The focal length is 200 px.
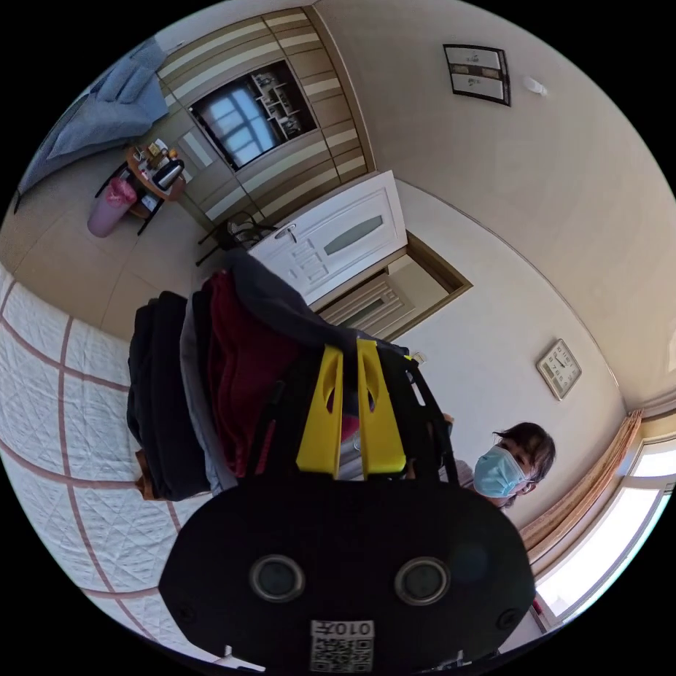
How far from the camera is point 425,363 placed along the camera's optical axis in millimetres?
1556

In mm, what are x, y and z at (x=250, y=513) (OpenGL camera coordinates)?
(-24, -47, -40)

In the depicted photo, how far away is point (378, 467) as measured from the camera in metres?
0.060

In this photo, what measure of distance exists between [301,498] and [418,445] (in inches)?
1.72

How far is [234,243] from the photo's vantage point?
1.770 meters

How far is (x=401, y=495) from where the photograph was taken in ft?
0.148

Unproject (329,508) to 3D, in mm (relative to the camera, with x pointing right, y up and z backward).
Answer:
(-3, -45, -43)

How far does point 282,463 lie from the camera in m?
0.060

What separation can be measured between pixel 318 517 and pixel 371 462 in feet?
0.086

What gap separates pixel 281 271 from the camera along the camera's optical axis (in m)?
1.884

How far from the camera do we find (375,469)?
5.9 cm

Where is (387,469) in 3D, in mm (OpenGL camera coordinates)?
(16, -44, -59)

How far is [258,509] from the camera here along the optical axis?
1.65 inches

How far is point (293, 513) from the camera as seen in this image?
0.137ft
